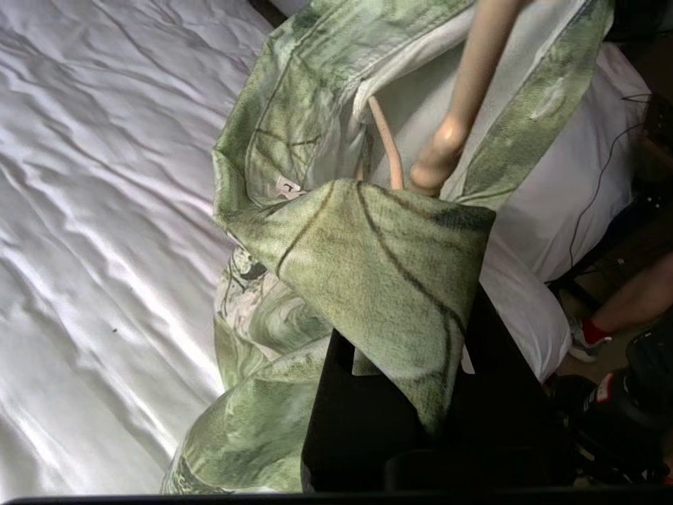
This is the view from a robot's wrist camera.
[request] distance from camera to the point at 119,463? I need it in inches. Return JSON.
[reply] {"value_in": 13.1}
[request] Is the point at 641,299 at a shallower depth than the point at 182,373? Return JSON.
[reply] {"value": false}
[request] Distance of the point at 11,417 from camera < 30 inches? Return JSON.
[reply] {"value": true}
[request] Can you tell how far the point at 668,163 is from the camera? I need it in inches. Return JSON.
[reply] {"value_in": 35.8}
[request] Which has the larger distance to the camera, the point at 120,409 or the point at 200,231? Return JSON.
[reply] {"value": "point at 200,231"}
